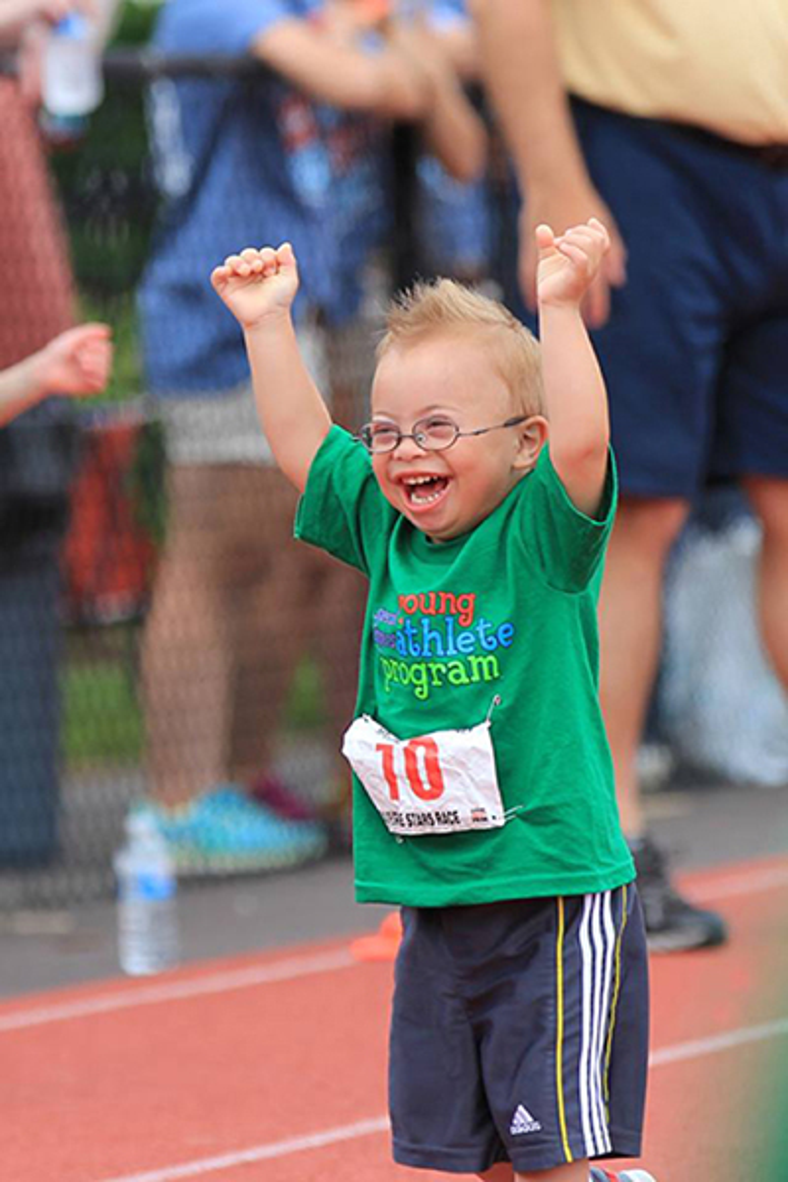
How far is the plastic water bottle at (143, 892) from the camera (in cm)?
1084.4
